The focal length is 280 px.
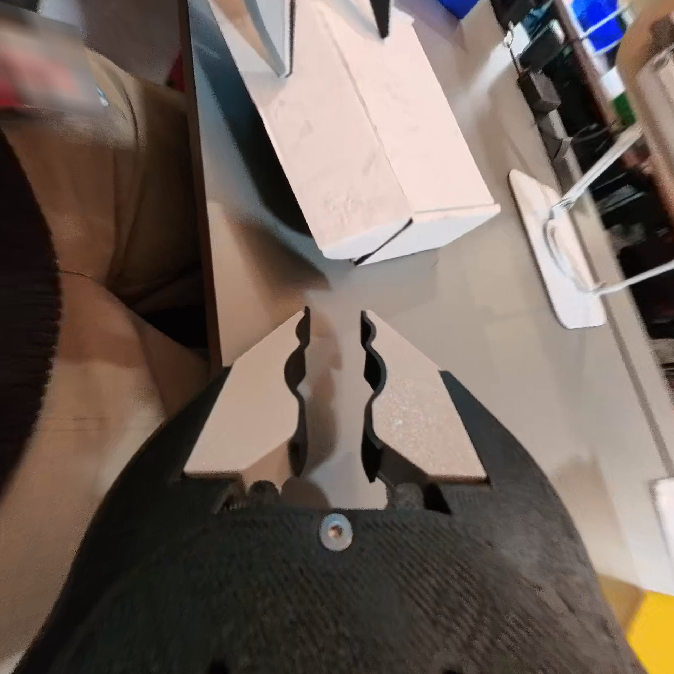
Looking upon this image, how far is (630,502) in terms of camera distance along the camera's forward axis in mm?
311

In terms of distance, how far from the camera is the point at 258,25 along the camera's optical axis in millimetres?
121

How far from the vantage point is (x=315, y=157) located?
0.134 metres

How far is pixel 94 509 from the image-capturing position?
0.153 m

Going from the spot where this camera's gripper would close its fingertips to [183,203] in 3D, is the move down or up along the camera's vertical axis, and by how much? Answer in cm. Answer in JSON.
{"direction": "up", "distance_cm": 10.4}

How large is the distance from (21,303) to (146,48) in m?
0.857

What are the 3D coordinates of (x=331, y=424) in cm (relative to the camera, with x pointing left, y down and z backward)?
(0.3, 4.7, -15.1)

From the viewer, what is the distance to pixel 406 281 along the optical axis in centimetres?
21.4

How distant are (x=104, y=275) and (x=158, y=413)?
0.108 meters

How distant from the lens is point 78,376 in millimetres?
163

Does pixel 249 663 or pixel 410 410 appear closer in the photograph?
pixel 249 663

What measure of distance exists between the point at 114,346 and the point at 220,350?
0.099 meters

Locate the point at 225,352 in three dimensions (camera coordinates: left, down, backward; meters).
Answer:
(0.052, 0.007, -0.132)

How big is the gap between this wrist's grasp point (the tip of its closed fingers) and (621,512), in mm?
383

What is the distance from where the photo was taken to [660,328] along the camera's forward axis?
2.392 m

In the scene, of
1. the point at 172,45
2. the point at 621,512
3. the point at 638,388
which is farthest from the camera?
the point at 172,45

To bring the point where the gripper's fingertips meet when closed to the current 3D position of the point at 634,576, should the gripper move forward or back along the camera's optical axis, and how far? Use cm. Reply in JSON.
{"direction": "forward", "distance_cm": 12.1}

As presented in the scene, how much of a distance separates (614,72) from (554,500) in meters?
2.435

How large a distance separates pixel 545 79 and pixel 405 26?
58.9 cm

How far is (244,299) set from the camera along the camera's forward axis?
0.472ft

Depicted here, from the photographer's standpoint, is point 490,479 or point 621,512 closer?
point 490,479

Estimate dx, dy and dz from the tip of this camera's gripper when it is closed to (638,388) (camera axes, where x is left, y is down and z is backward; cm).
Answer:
(-45.7, 9.2, -27.7)

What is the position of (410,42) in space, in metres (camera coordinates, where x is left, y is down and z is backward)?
(-0.050, -0.200, -0.192)

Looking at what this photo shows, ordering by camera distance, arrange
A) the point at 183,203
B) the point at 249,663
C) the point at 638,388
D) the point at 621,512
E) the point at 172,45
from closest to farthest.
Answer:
the point at 249,663, the point at 183,203, the point at 621,512, the point at 638,388, the point at 172,45

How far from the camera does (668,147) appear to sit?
0.831 feet

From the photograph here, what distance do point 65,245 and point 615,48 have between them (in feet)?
8.174

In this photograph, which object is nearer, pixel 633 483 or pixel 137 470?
pixel 137 470
